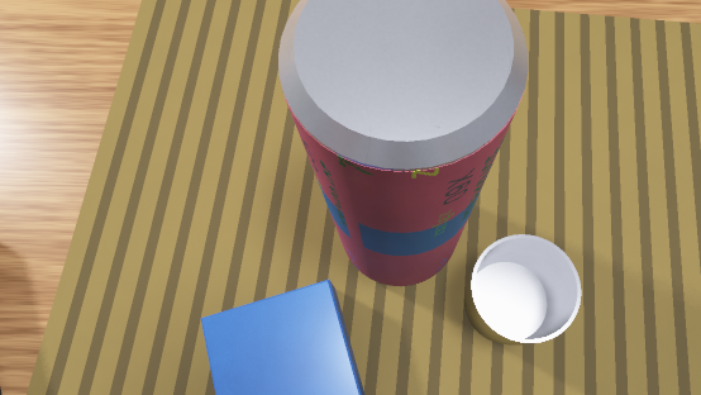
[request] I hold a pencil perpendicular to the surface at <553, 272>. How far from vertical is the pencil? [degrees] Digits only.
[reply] 87
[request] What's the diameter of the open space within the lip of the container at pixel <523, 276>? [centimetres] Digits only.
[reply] 3.8
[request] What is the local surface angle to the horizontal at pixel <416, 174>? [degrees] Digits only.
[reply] 88
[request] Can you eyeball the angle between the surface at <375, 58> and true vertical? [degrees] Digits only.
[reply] 90
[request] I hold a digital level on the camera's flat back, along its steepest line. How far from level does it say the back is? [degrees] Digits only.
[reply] 21
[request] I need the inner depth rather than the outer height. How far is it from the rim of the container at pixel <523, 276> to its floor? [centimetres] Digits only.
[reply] 3.3
